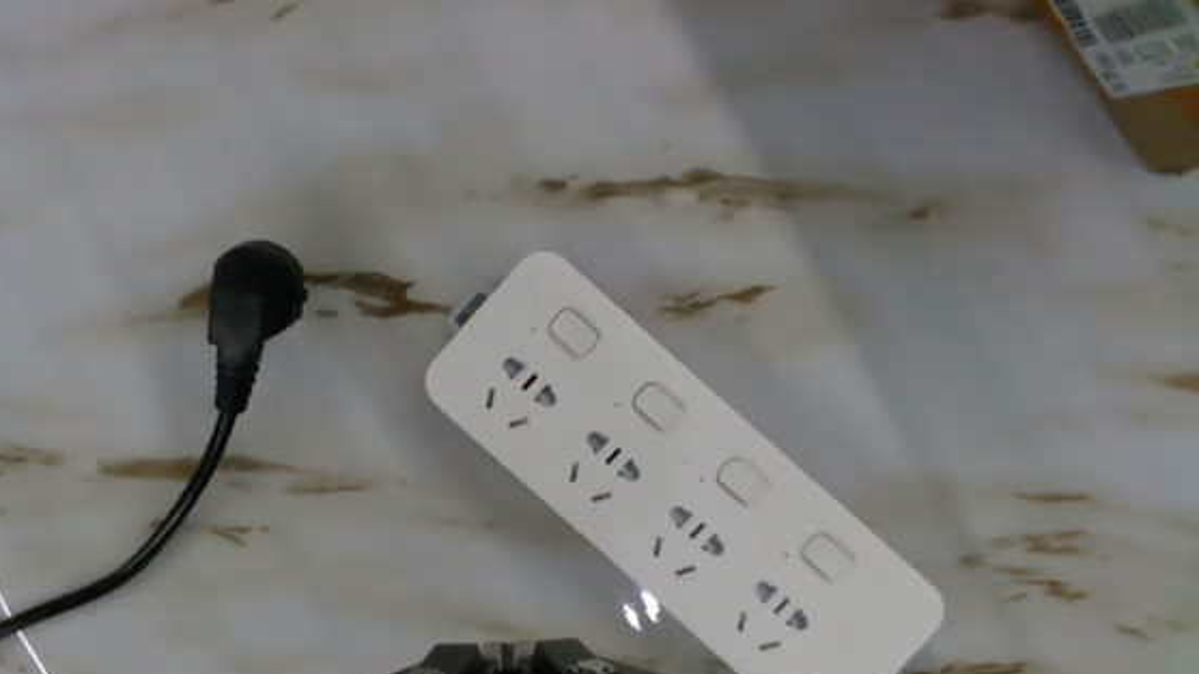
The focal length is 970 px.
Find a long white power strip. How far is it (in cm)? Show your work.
Position in the image: (569, 395)
Edges: (620, 566), (747, 423)
Span in the image = √((747 - 620)² + (566 - 423)²) = 191 px
True span ≈ 7.1 cm
Distance from the camera = focal length · true span / span in the image = 970 · 7.1 / 191 = 36.1 cm
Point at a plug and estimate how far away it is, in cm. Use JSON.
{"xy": [259, 293], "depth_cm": 34.6}
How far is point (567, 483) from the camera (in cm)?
36.3
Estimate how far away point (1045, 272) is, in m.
0.382
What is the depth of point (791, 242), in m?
0.384
